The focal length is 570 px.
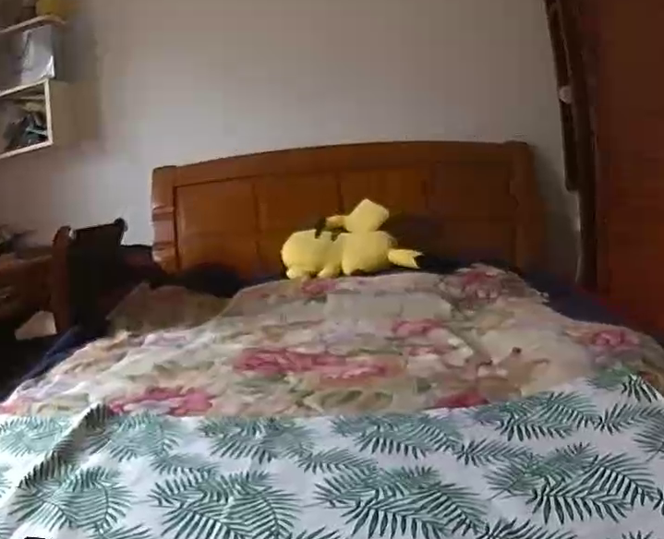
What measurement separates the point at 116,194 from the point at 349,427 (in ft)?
5.913

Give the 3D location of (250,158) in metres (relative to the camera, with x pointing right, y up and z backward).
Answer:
(-0.301, 0.436, -2.163)

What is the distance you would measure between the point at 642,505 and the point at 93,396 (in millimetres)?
960

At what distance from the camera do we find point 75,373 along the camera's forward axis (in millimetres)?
1197

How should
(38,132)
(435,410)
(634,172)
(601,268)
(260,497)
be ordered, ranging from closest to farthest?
(260,497), (435,410), (634,172), (601,268), (38,132)

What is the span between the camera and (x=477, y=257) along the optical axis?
196.6 centimetres

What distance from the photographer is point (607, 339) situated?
3.199 feet

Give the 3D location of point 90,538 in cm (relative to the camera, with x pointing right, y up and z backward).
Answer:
(-26.1, -28.7, -52.6)

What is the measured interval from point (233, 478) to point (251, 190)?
5.219 feet

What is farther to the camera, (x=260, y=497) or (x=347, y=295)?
(x=347, y=295)

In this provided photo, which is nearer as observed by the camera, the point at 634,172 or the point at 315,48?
the point at 634,172

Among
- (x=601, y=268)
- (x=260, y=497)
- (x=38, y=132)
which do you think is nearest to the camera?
(x=260, y=497)

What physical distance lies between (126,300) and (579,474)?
59.06 inches

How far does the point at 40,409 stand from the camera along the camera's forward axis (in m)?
0.947

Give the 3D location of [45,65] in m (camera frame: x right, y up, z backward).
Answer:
(-1.102, 0.887, -2.008)

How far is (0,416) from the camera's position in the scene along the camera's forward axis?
912mm

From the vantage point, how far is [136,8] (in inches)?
84.91

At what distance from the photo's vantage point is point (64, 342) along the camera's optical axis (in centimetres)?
142.4

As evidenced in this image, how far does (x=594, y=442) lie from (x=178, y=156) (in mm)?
1962

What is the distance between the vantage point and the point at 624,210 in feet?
4.873

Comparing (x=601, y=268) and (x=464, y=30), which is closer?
(x=601, y=268)

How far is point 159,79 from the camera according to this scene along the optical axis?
2198 mm

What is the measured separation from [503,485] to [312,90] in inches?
72.81
